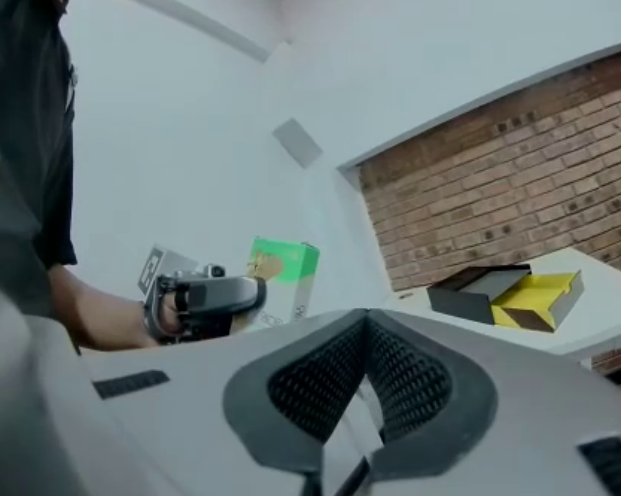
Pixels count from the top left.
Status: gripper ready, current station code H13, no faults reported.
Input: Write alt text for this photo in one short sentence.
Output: A gripper's dark textured fingers point across a pale table towards some boxes, with a person's arm at the left and a brick wall behind.
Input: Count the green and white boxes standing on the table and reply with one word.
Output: One
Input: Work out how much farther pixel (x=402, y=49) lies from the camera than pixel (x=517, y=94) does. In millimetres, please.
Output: 171 mm
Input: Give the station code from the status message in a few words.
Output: Station code H13
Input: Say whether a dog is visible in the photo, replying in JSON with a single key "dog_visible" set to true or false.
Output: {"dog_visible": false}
